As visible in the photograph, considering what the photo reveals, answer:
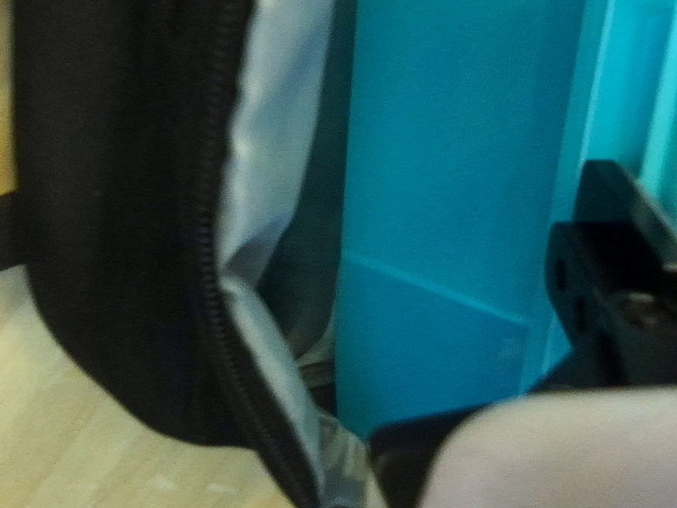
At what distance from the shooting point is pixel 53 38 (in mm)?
198

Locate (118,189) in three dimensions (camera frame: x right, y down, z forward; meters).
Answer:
(-0.061, -0.018, 0.218)

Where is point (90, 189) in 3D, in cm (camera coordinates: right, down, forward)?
(-6.8, -1.8, 21.8)

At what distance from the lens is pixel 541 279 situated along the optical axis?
18.1 centimetres

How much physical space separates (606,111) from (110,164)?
130 mm

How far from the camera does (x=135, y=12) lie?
0.641 ft

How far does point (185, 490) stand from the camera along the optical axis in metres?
0.369

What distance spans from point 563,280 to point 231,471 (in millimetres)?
265

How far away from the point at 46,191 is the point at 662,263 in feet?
0.523

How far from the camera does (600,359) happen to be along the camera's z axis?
11.9 centimetres

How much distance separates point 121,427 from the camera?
324 mm

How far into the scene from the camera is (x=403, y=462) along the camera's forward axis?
0.106 metres

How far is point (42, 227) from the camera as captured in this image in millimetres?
223

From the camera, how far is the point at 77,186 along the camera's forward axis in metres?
0.217

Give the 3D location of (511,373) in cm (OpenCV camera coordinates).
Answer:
(4.1, 2.8, 19.3)
